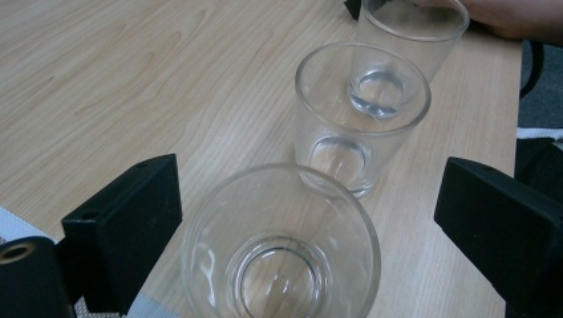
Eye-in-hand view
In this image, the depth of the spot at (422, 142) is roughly 24 cm.
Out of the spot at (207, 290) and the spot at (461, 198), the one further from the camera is the spot at (207, 290).
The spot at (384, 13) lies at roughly 25 cm from the camera.
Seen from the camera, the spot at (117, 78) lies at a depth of 28 cm.
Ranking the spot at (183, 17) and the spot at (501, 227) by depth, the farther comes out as the spot at (183, 17).
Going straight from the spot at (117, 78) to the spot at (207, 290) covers 23 cm.
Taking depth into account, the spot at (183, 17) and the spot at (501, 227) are 37 cm apart.
